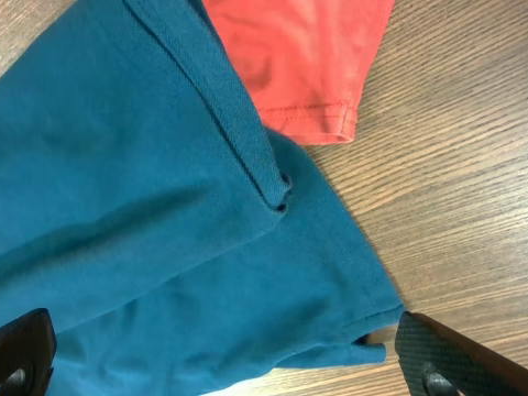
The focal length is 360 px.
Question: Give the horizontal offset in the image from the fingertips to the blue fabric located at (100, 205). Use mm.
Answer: left 86

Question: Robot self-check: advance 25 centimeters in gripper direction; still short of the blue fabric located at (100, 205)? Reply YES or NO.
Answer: NO

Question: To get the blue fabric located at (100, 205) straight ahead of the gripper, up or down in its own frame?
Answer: down

